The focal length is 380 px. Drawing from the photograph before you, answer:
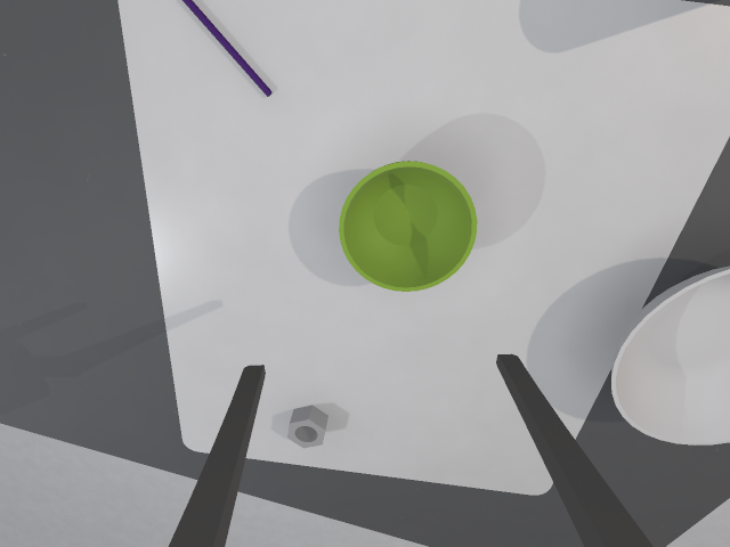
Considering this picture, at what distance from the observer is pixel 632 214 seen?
0.826 ft

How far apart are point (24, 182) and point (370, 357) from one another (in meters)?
0.281

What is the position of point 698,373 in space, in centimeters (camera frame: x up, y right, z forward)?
(-7.8, 26.0, 29.8)

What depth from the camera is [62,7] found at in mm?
220

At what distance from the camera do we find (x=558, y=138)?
0.234m

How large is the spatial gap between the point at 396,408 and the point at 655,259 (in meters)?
0.229

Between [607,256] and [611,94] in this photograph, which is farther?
[607,256]

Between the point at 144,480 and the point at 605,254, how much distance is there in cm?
215.4

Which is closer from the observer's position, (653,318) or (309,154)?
(309,154)

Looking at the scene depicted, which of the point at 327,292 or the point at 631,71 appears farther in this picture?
the point at 327,292

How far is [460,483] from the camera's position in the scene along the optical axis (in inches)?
14.91

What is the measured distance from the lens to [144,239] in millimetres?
282

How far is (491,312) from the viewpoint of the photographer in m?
0.291

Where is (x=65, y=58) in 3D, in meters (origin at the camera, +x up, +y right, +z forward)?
(0.130, -0.181, 0.232)

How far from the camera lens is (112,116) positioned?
245 millimetres

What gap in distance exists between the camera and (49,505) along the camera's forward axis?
1909 mm

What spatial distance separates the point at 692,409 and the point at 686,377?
24 mm
